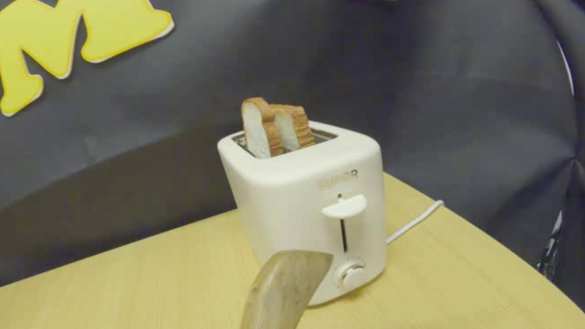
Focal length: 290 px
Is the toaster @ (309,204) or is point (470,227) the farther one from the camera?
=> Point (470,227).
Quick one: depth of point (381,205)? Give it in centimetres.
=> 27 centimetres.
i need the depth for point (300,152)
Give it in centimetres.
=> 26 centimetres.
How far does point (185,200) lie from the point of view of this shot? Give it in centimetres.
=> 48 centimetres.
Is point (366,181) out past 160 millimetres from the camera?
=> Yes.
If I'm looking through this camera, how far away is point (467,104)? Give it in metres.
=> 0.48 metres.
